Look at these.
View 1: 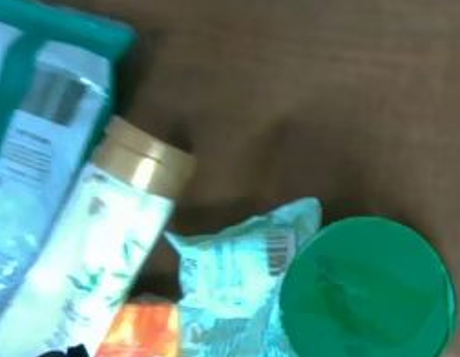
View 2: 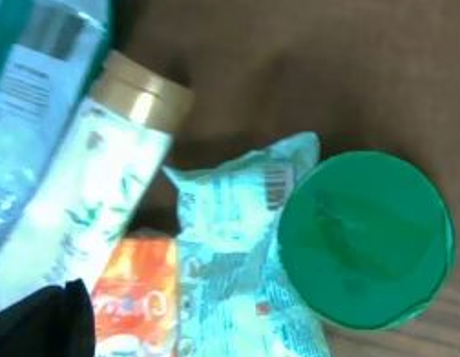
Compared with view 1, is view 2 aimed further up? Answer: no
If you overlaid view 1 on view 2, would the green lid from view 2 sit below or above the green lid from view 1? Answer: above
